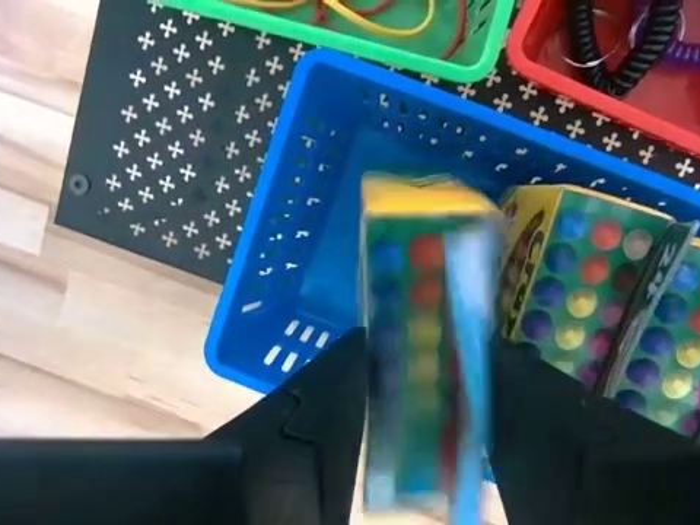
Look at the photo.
* **true distance the point at (x=219, y=37) to the point at (x=556, y=21):** 0.135 meters
* **far object the point at (x=525, y=285) vs the point at (x=219, y=37):** The point at (x=219, y=37)
* **the point at (x=589, y=101) depth estimate:** 0.136 meters
